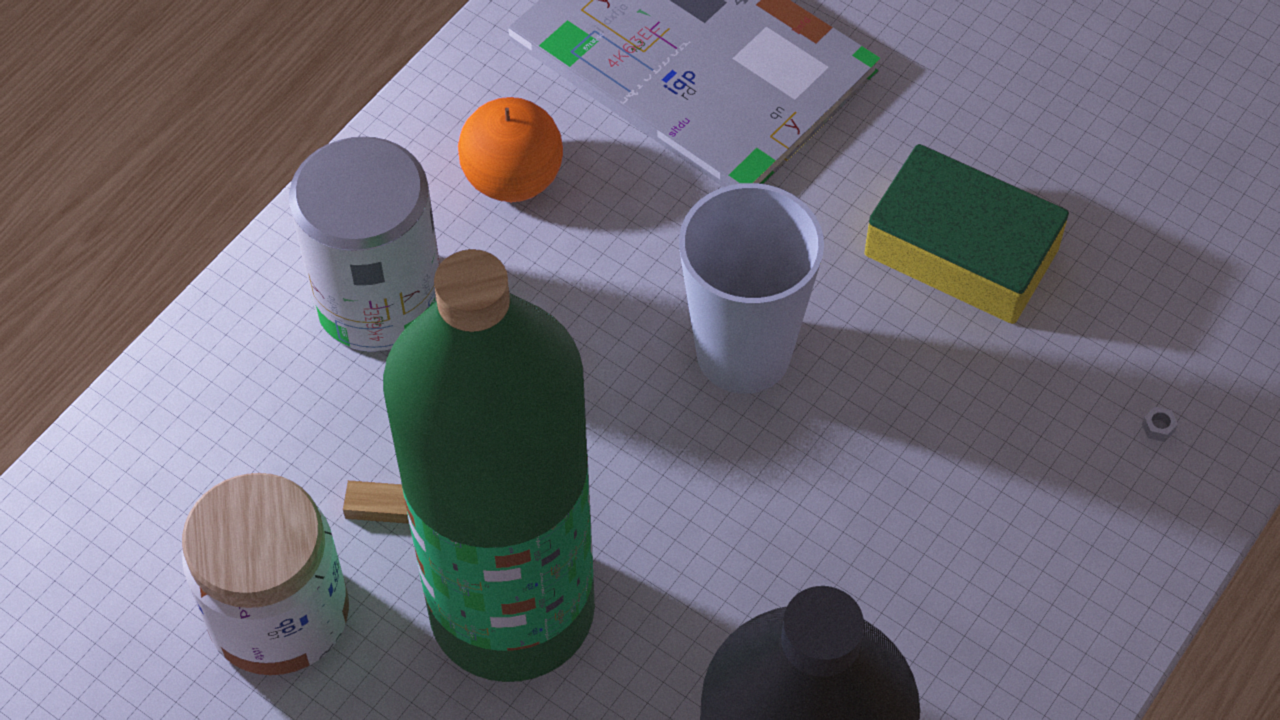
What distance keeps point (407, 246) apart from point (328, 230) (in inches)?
1.70

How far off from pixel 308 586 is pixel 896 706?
0.345 m

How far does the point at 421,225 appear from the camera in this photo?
1.174 meters

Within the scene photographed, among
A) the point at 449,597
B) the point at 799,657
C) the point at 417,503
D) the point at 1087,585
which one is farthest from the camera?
the point at 1087,585

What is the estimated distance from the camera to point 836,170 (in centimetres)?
131.2

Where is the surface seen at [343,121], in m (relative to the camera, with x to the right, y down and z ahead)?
(-0.318, -0.255, 2.367)

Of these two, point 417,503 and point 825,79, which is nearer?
point 417,503

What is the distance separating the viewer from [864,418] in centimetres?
122.4

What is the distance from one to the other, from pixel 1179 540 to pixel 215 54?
4.942 feet

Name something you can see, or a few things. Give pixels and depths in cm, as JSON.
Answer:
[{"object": "block", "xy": [375, 502], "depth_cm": 118.5}, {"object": "sponge", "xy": [965, 233], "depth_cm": 124.2}]

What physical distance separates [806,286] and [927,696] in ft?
0.722

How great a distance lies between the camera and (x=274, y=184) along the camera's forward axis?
2.324m

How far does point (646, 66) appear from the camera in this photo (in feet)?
4.387

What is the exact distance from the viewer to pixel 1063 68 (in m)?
1.352

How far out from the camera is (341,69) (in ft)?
7.887

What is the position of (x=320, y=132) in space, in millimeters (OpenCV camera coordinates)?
(-341, -243, 2360)

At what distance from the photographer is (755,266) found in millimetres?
1220

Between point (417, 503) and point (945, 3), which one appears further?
point (945, 3)
